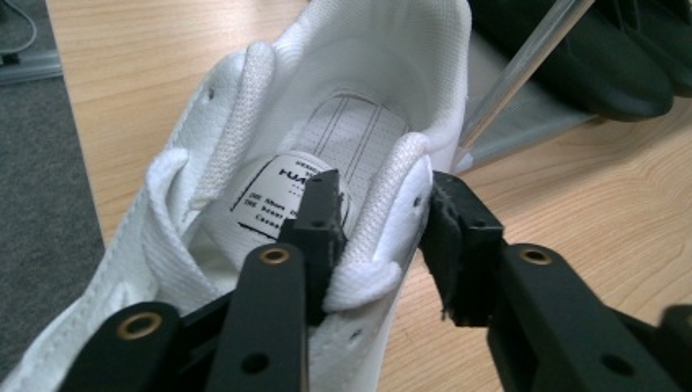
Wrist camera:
1. So how much further back is pixel (13, 258) than the padded collar at (384, 237), then? Answer in cm. Round it.
By about 63 cm.
2. Estimate the camera's range to pixel (532, 253). Answer in cm. Round it.
Roughly 7 cm from the viewpoint.
3. How far away does pixel (544, 293) sit from the point where this was shot? Answer in cm. Round it.
About 6 cm from the camera.
